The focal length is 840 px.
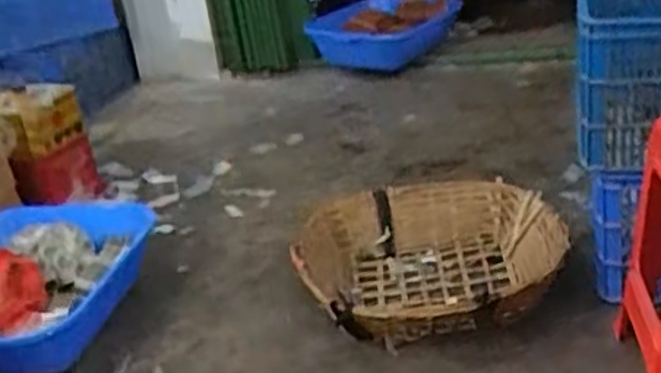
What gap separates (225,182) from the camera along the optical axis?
270.2cm

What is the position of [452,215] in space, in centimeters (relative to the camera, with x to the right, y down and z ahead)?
(30.4, 7.3, 207.2)

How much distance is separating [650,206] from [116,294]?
124.9 cm

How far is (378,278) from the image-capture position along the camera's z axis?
2009 millimetres

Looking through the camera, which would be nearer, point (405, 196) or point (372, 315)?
point (372, 315)

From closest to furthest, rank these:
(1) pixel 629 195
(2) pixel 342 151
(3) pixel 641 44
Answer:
(3) pixel 641 44, (1) pixel 629 195, (2) pixel 342 151

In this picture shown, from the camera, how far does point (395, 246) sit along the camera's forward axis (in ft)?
6.753

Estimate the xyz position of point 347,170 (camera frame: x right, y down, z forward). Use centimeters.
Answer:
(5.8, -5.3, 281.8)

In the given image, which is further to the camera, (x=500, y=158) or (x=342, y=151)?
(x=342, y=151)

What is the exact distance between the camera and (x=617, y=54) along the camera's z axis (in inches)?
59.18

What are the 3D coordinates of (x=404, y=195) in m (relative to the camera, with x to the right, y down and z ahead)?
(0.188, 0.022, 2.128)

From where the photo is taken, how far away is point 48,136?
8.299 feet

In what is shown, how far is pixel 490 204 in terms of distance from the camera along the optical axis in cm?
205.2

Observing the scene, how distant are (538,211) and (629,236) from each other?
12.37 inches

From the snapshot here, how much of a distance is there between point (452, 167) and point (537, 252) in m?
0.553

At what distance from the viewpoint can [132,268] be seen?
2121 mm

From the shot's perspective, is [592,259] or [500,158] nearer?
[592,259]

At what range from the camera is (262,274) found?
6.919ft

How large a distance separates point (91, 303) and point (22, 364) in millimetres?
202

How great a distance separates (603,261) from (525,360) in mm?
272

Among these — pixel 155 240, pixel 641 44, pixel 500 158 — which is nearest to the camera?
pixel 641 44

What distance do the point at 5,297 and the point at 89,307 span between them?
0.588 ft

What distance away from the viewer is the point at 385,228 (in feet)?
6.836
